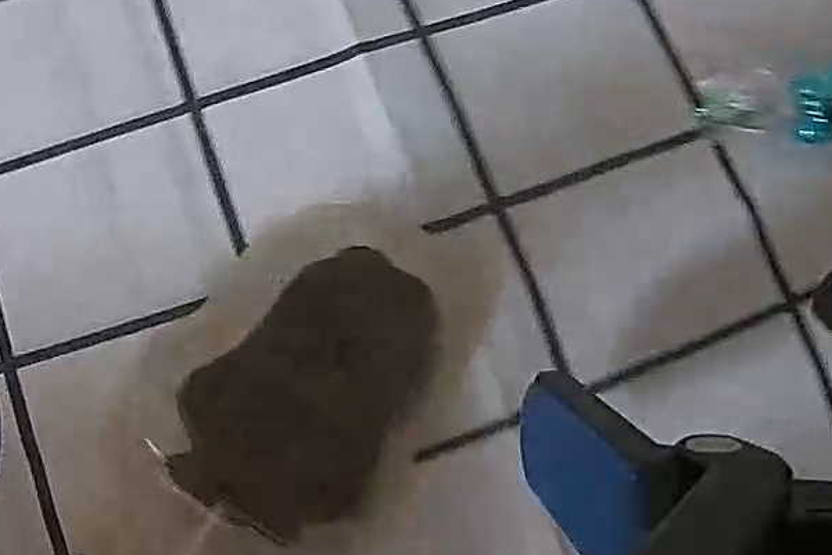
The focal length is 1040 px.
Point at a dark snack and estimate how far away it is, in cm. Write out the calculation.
Pixel: (291, 416)
Endpoints: (231, 517), (375, 251)
Span in the image = √((375 − 231)² + (517 − 251)²) = 302 px
Real span ≈ 5.1 cm
Depth = focal length × real span ÷ span in the image = 1040 × 5.1 ÷ 302 = 17.6 cm
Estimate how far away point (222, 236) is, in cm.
18.7
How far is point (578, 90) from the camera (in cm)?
19.3
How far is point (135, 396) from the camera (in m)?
0.176
